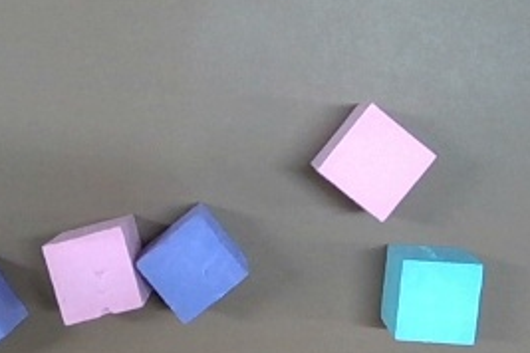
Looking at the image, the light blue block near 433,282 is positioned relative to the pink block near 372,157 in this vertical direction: down.
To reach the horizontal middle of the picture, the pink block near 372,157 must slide left.
